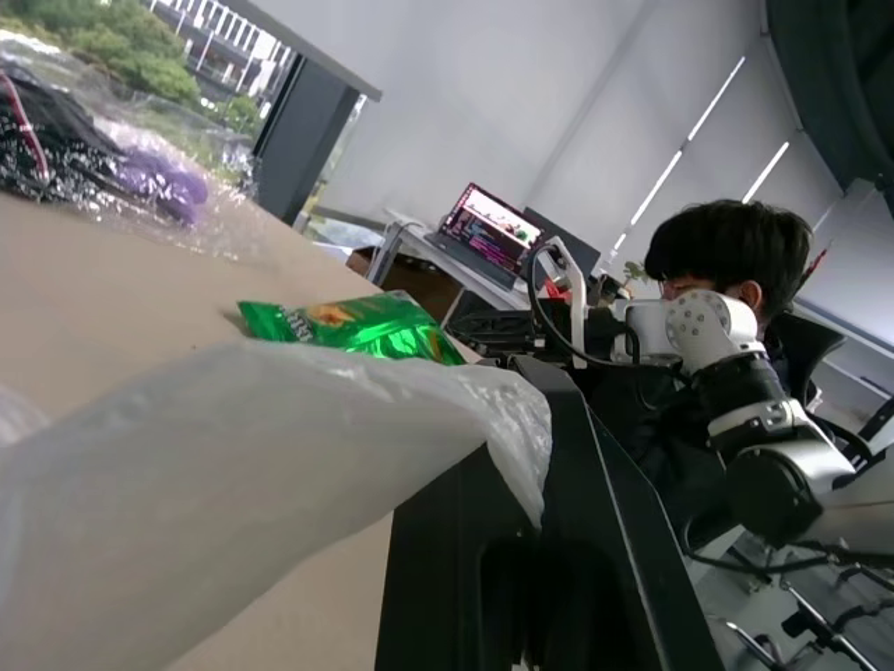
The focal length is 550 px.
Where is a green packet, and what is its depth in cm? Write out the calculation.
Position in the image: (383, 325)
Edges: (240, 309), (439, 329)
Span in pixels = √((439 − 240)² + (329 − 309)²) = 200 px
True span ≈ 16.2 cm
Distance = focal length × true span / span in pixels = 550 × 16.2 / 200 = 44.5 cm
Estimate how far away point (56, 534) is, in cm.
9.3
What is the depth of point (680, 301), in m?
0.429
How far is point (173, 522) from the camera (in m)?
0.086
